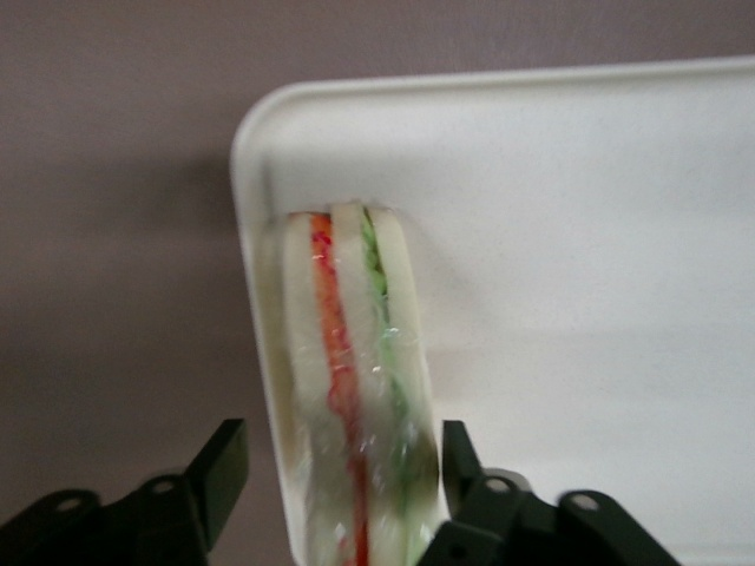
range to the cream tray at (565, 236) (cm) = 20.1
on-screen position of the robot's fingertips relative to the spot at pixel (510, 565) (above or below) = above
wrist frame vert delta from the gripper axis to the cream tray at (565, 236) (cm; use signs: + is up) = 6.8
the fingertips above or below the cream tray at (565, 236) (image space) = below
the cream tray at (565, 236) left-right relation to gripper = right
